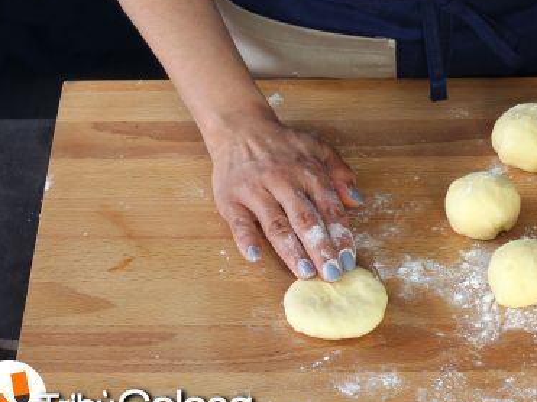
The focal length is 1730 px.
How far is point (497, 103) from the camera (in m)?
1.743
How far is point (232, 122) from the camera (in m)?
1.646
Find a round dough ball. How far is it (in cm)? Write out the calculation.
Location: (336, 305)
Edges: (285, 311), (387, 300)
Size in pixels = √((387 - 285)² + (311 - 300)²) = 103 px
Physical size ≈ 9.0 cm
Distance from the camera = focal length × physical size / size in pixels = 1730 × 9.0 / 103 = 151.2 cm
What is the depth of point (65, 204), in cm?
164.5
